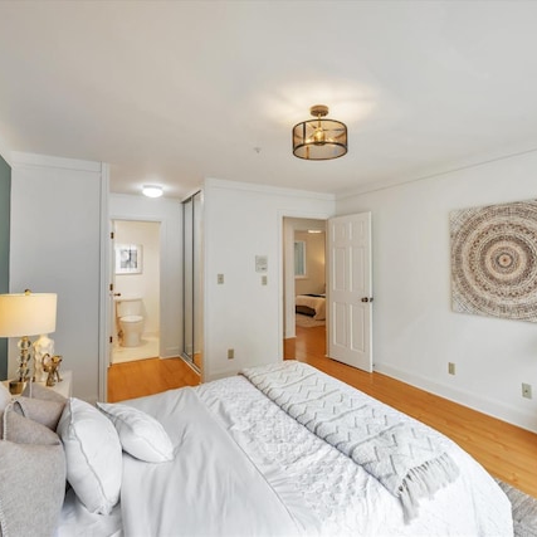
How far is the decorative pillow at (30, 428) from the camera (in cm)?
109.4
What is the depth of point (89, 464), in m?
1.135
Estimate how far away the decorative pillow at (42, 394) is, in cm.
159.6
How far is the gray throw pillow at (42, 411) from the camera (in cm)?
127.8
